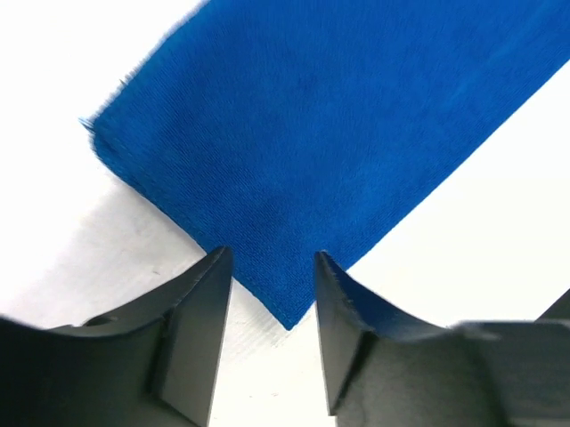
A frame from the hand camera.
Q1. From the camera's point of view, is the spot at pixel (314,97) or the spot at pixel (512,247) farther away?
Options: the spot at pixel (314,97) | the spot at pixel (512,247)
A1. the spot at pixel (512,247)

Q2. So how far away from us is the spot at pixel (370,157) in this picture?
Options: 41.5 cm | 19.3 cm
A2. 19.3 cm

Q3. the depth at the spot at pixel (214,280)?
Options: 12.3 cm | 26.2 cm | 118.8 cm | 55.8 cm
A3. 12.3 cm

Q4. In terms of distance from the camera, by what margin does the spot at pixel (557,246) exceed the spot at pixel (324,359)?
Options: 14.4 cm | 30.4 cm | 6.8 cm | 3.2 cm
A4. 14.4 cm

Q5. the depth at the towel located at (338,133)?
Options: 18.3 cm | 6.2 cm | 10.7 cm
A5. 18.3 cm

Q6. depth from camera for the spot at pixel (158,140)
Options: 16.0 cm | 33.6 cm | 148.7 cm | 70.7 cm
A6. 16.0 cm

